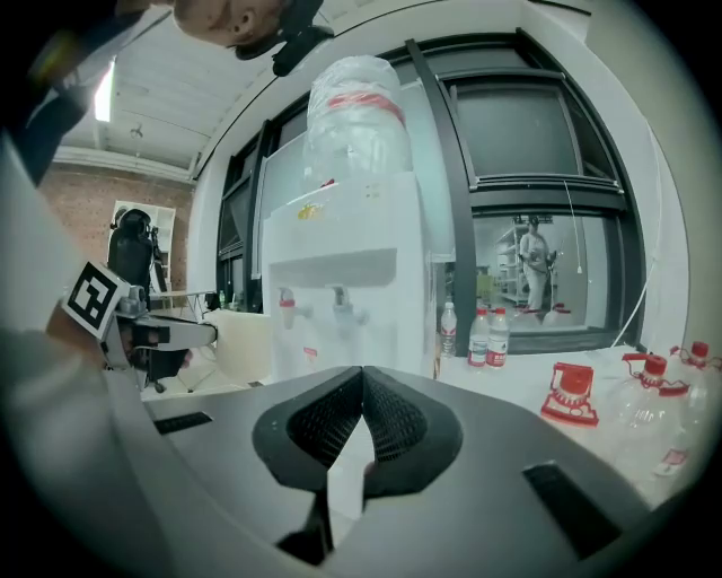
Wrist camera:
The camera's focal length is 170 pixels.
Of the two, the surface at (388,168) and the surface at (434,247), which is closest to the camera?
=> the surface at (388,168)
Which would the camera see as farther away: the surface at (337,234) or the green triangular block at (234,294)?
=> not found
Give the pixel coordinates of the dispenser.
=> (339,266)
